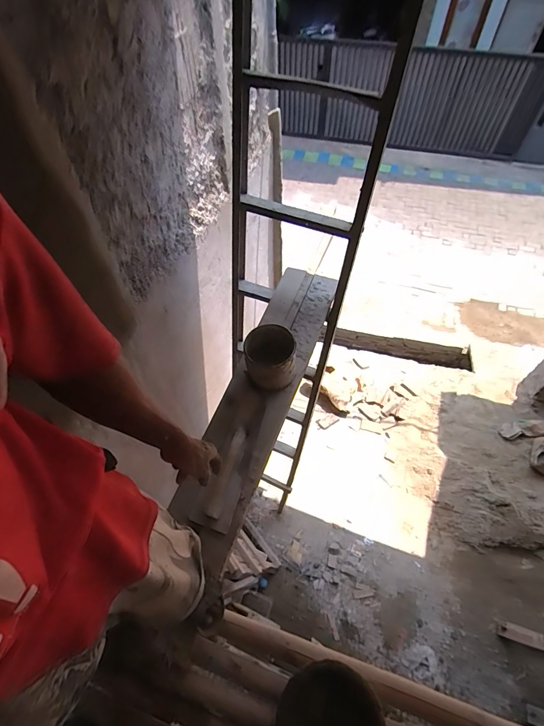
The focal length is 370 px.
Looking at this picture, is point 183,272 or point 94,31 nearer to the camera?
point 94,31

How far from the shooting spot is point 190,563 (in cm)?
62.3

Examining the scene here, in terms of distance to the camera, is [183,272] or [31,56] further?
[183,272]

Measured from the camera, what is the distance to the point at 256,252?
2737 millimetres

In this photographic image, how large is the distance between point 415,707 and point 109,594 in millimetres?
1066

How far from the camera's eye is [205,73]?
1.617m

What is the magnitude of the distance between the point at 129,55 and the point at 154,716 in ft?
6.528

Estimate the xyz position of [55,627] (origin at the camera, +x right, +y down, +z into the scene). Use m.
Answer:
(-0.224, 0.273, 0.382)

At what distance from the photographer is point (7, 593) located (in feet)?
0.844

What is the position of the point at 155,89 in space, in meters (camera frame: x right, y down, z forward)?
(-0.425, -0.997, 1.333)

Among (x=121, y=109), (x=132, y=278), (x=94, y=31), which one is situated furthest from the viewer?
(x=132, y=278)

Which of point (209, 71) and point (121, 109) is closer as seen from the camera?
point (121, 109)

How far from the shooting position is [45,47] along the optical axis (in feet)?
3.047

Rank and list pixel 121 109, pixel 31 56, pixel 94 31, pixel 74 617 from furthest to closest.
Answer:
1. pixel 121 109
2. pixel 94 31
3. pixel 31 56
4. pixel 74 617

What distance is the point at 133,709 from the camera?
1035 mm

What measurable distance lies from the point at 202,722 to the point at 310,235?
254.3 cm

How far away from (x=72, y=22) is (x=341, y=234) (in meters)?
0.976

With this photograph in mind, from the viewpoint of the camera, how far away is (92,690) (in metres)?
1.041

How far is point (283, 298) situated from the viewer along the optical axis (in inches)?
65.25

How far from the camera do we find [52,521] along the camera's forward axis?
34.3cm

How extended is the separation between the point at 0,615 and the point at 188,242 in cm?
169.7

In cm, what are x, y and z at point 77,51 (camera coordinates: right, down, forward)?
(-53.6, -85.8, 100.5)

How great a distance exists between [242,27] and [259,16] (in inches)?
57.27
